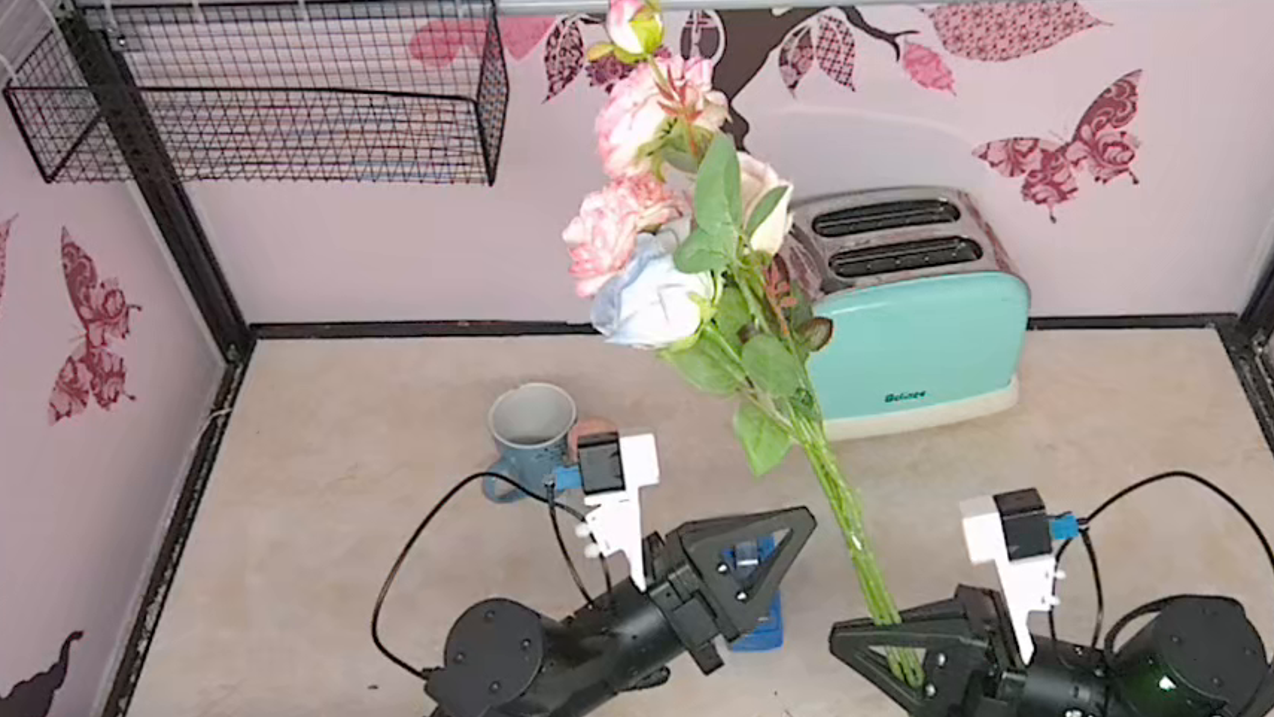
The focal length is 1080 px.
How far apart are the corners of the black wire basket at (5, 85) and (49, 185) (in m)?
0.079
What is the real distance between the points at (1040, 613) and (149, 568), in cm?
88.9
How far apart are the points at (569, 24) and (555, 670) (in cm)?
66.3
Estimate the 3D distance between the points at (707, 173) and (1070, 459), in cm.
72.7
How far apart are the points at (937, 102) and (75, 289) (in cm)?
82.8
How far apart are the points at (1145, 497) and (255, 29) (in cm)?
81.0
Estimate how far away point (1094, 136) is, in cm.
111.4
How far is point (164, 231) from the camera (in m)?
1.110
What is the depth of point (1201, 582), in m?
1.025
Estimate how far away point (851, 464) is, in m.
1.105
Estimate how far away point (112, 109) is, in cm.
97.3
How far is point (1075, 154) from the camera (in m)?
1.133
